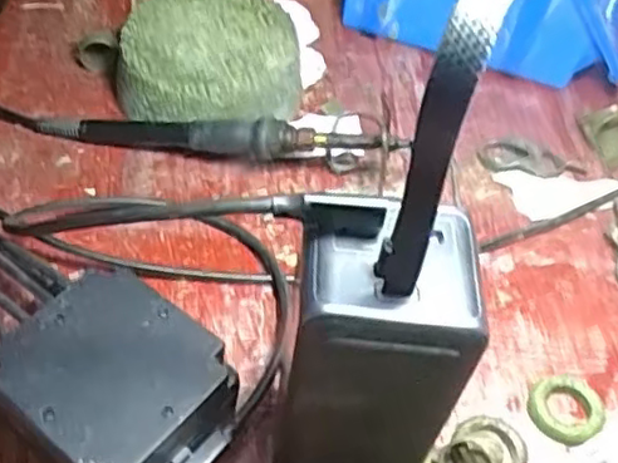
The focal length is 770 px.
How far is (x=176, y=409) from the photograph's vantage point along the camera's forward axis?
285 millimetres

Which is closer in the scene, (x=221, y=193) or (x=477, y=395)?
(x=477, y=395)

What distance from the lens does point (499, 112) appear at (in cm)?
50.9

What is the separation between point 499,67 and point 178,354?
0.30 meters

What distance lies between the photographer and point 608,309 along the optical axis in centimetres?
40.6

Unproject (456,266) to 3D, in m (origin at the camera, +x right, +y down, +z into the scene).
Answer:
(0.043, 0.010, 0.238)

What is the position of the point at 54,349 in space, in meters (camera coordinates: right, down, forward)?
(-0.102, 0.048, 0.296)

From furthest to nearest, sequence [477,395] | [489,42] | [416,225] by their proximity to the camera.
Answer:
1. [477,395]
2. [416,225]
3. [489,42]

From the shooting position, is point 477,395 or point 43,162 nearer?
point 477,395

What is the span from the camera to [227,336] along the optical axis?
366 mm

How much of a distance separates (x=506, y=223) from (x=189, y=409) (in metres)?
0.22

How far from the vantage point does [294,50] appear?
468mm

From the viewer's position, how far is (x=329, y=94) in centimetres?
49.8

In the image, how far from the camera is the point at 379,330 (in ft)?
0.74

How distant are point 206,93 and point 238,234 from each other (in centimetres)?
8.2

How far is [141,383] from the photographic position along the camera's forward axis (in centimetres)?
29.0

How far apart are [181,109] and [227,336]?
139mm

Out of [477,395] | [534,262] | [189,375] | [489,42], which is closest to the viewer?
[489,42]

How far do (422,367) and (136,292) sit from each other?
13.1 cm

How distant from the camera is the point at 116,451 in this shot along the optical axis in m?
0.27

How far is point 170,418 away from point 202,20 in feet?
0.84

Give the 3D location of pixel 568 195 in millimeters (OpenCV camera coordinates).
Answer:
(140, -20, 453)

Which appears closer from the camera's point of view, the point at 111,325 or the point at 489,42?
the point at 489,42
